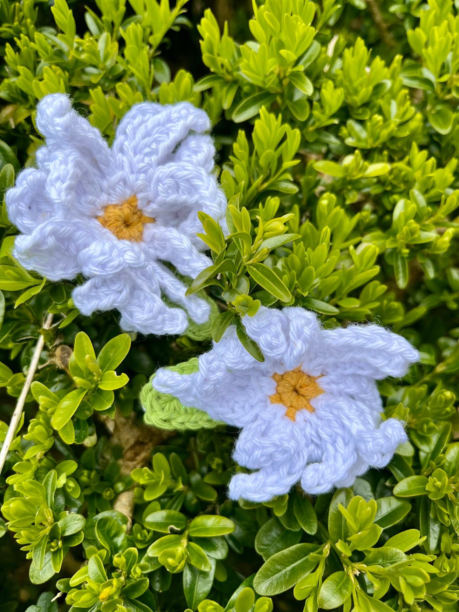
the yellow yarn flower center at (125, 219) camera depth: 7 inches
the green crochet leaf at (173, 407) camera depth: 7 inches
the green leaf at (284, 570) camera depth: 7 inches
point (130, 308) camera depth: 7 inches
